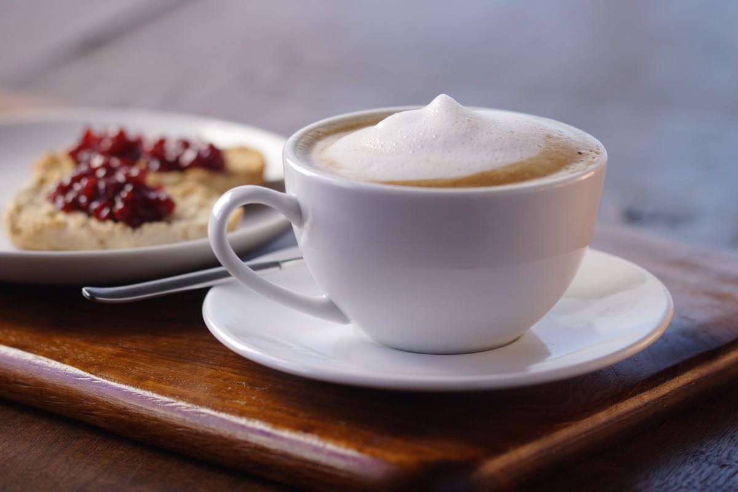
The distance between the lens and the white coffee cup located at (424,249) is 383 millimetres.
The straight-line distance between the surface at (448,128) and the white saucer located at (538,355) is 79 millimetres.
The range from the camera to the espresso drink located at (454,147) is 397 millimetres.
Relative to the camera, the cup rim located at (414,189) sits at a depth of 376 millimetres.
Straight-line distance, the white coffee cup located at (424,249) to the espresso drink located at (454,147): 37 millimetres.
